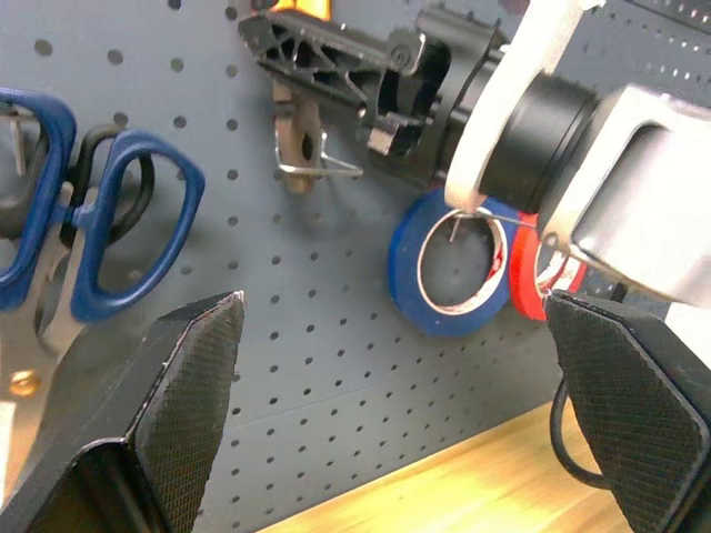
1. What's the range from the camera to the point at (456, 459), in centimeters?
40.4 centimeters
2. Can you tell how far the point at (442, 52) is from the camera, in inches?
5.8 inches
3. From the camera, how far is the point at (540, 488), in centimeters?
37.4 centimeters
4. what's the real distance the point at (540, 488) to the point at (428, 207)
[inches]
10.7 inches
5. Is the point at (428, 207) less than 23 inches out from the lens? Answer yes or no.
yes
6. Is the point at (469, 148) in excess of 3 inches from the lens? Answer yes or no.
yes
